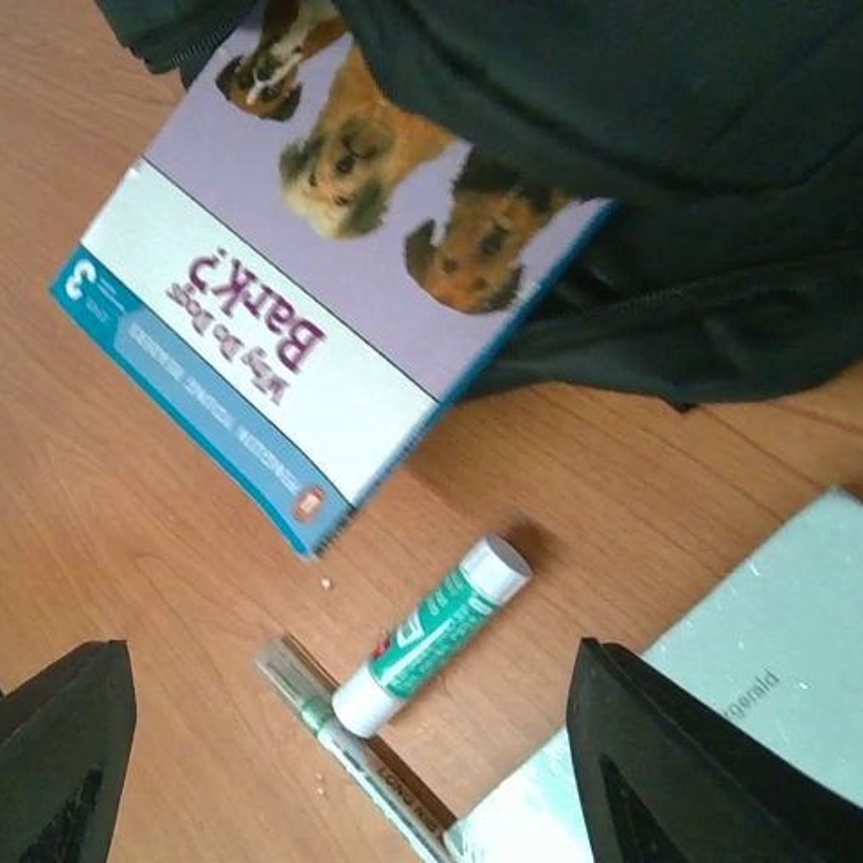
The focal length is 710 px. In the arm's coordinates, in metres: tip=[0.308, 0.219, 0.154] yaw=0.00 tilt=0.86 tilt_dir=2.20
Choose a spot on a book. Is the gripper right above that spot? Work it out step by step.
Book: pixel (311, 261)
Spot straight below the gripper: (625, 626)
Gap right in the image ≈ -0.074 m
Gap up in the image ≈ 0.114 m
Image right, in the arm's axes = (cos(yaw), sin(yaw)) = (cos(0.00), sin(0.00)) = (1.000, 0.000)
Image up, in the arm's axes = (-sin(yaw), cos(yaw)) = (0.000, 1.000)
Move = gap right × image right + gap up × image up = -0.074 × (1.000, 0.000) + 0.114 × (0.000, 1.000) = (-0.074, 0.114) m
New position = tip + move = (0.308, 0.219) + (-0.074, 0.114) = (0.234, 0.333) m
Distance to move = √((-0.074)² + 0.114²) = 0.136 m
Lined up (within 0.02 m)? 0.136 ≥ 0.02, so no
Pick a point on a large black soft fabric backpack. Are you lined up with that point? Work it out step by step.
Large black soft fabric backpack: pixel (750, 295)
Spot straight below the gripper: (625, 626)
Gap right in the image ≈ 0.044 m
Gap up in the image ≈ 0.085 m
Image right, in the arm's axes = (cos(yaw), sin(yaw)) = (cos(0.00), sin(0.00)) = (1.000, 0.000)
Image up, in the arm's axes = (-sin(yaw), cos(yaw)) = (0.000, 1.000)
Move = gap right × image right + gap up × image up = 0.044 × (1.000, 0.000) + 0.085 × (0.000, 1.000) = (0.044, 0.085) m
New position = tip + move = (0.308, 0.219) + (0.044, 0.085) = (0.352, 0.304) m
Distance to move = √(0.044² + 0.085²) = 0.096 m
Lined up (within 0.02 m)? 0.096 ≥ 0.02, so no
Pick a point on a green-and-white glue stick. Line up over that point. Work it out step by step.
Green-and-white glue stick: pixel (410, 655)
Spot straight below the gripper: (625, 626)
Gap right in the image ≈ -0.063 m
Gap up in the image ≈ -0.010 m
Image right, in the arm's axes = (cos(yaw), sin(yaw)) = (cos(0.00), sin(0.00)) = (1.000, 0.000)
Image up, in the arm's axes = (-sin(yaw), cos(yaw)) = (0.000, 1.000)
Move = gap right × image right + gap up × image up = -0.063 × (1.000, 0.000) + (-0.010) × (0.000, 1.000) = (-0.063, -0.010) m
New position = tip + move = (0.308, 0.219) + (-0.063, -0.010) = (0.245, 0.209) m
Distance to move = √((-0.063)² + (-0.010)²) = 0.064 m
Lined up already (within 0.02 m)? 0.064 ≥ 0.02, so no
